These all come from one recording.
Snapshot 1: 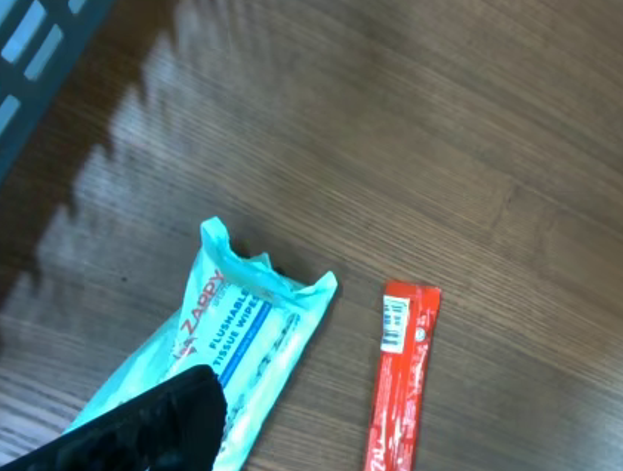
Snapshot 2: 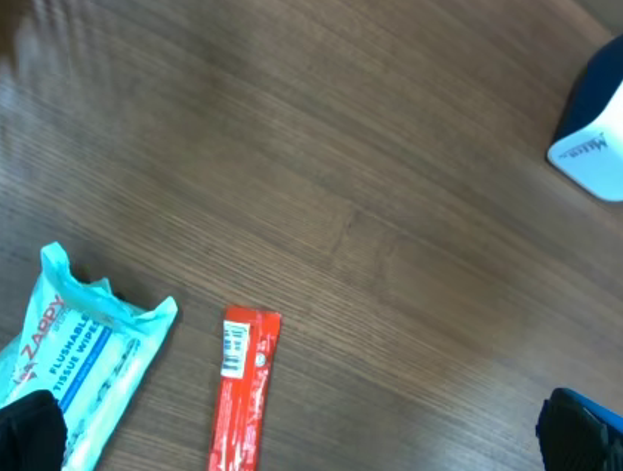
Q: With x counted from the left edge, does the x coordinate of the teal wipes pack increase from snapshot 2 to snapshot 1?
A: yes
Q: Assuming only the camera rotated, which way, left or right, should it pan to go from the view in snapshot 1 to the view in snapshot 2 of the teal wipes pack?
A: right
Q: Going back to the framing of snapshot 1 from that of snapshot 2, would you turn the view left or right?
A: left
